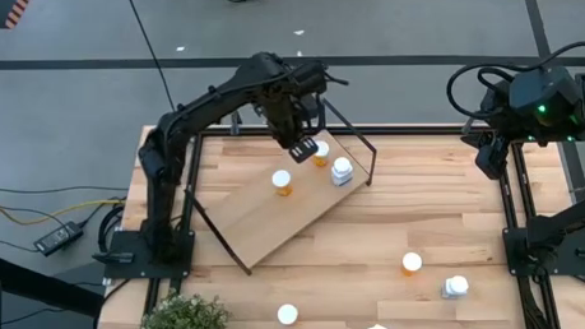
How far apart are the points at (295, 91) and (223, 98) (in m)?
0.13
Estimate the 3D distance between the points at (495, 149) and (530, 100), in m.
0.12
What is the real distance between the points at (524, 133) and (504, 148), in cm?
4.2
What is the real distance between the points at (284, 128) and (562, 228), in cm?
61.6
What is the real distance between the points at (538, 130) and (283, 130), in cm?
48.3
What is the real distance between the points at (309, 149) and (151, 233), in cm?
39.6
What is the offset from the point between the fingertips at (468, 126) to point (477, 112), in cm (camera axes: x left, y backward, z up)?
-1.3, 1.0, 2.3
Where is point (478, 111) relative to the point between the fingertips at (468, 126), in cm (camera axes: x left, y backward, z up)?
-1.4, 1.2, 2.5
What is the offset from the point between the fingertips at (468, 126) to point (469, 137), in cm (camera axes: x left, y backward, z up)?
0.8, 3.4, -2.3
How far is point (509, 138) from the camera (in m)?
0.64
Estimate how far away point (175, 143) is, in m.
0.69
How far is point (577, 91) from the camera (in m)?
0.51
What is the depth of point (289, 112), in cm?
81.0
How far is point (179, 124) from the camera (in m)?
0.68
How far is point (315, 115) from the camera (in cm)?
87.4
